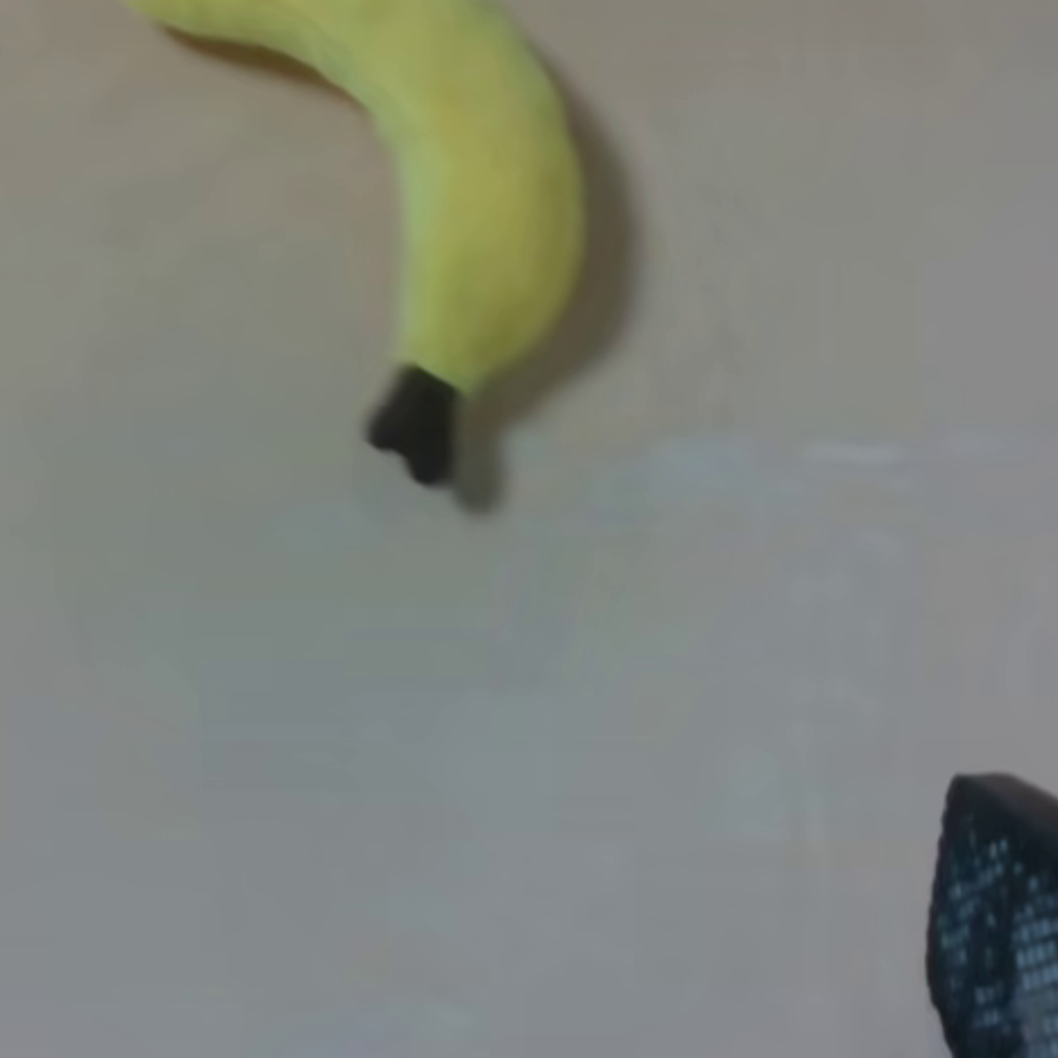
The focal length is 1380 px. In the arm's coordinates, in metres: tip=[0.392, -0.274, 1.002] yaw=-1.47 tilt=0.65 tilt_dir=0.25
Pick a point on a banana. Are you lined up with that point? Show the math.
Banana: pixel (467, 107)
Going straight down, the gripper lands at: (429, 857)
Gap right in the picture ≈ 0.013 m
Gap up in the picture ≈ 0.190 m
Picture right, in the arm's axes = (cos(yaw), sin(yaw)) = (cos(-1.47), sin(-1.47)) = (0.101, -0.995)
Picture up, in the arm's axes = (-sin(yaw), cos(yaw)) = (0.995, 0.101)
Move = gap right × picture right + gap up × picture up = 0.013 × (0.101, -0.995) + 0.190 × (0.995, 0.101) = (0.190, 0.006) m
Target = tip + move = (0.392, -0.274) + (0.190, 0.006) = (0.582, -0.268) m
Distance to move = √(0.190² + 0.006²) = 0.190 m
Lined up (within 0.02 m)? 0.190 ≥ 0.02, so no
